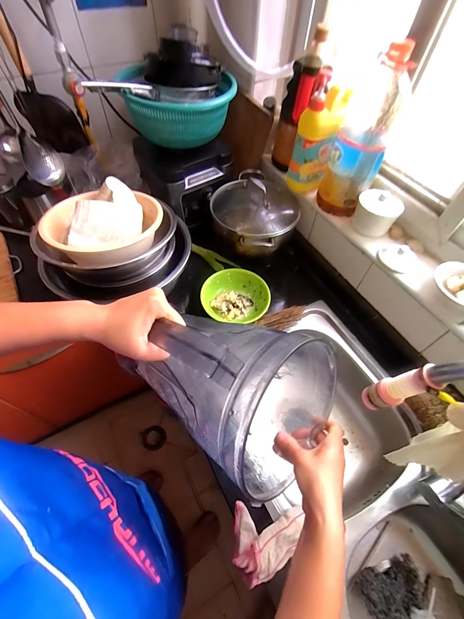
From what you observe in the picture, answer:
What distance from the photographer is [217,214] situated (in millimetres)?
734

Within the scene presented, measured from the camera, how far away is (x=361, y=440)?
70.5cm

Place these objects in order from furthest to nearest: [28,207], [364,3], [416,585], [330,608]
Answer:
[28,207] → [364,3] → [416,585] → [330,608]

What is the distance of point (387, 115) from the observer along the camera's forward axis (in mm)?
535

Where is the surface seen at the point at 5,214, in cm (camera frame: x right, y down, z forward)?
(-66.6, -27.9, 83.6)

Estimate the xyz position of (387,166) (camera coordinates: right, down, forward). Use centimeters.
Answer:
(36.8, -33.9, 67.5)

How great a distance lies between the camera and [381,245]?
2.107ft

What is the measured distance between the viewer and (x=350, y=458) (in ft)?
2.24

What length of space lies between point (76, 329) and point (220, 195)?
1.966ft

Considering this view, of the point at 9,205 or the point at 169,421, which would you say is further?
the point at 169,421

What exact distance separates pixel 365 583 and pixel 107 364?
869mm

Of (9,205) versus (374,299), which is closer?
(374,299)

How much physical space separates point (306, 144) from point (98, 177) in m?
0.57

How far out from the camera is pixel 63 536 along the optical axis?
230mm

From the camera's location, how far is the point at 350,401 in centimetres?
76.4

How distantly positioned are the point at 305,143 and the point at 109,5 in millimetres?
651

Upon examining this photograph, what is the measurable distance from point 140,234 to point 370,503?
0.68 m

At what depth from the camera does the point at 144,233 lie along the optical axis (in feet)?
1.98

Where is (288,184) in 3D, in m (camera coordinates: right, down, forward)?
(0.149, -0.331, 0.752)

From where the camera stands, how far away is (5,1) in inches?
23.12

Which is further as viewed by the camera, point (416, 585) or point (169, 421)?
point (169, 421)

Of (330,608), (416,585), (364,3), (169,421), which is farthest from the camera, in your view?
(169,421)

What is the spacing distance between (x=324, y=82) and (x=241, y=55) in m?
0.31
